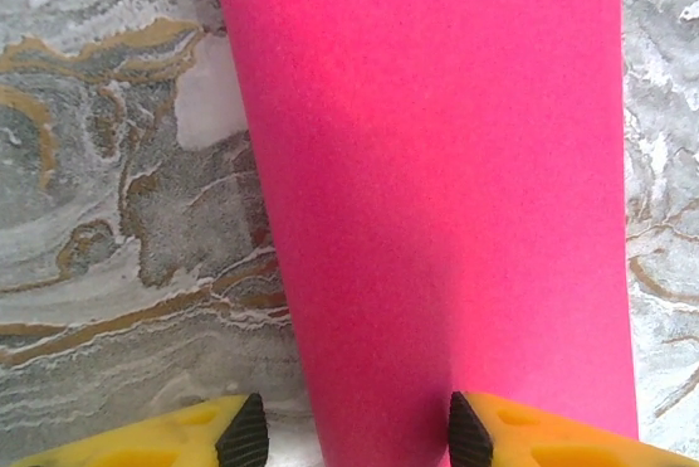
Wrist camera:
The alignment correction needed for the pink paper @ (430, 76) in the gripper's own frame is 13 mm to the right and 59 mm up.
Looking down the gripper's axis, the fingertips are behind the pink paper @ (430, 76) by 22 mm.
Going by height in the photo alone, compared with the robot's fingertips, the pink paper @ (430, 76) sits higher.
